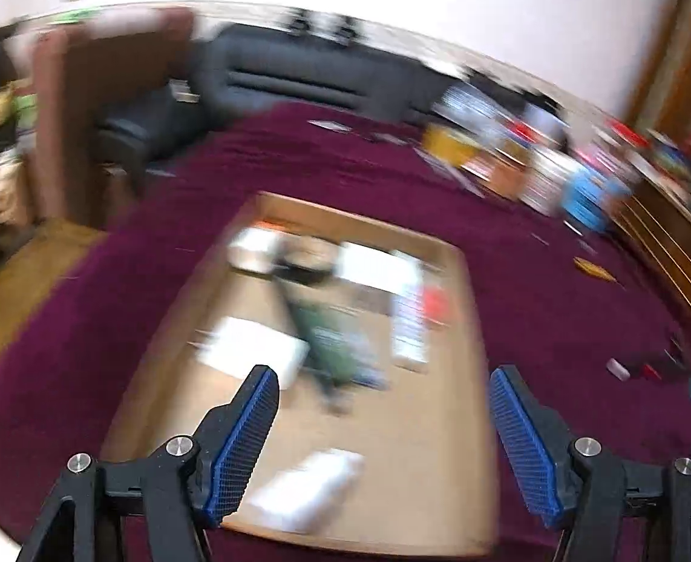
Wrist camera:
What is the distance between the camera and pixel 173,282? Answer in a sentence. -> The distance between the lens and pixel 173,282 is 29.1 centimeters.
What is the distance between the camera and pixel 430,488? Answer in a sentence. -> The distance between the lens and pixel 430,488 is 20.7 centimeters.
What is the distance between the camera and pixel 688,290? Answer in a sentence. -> The distance between the lens and pixel 688,290 is 84.2 centimeters.
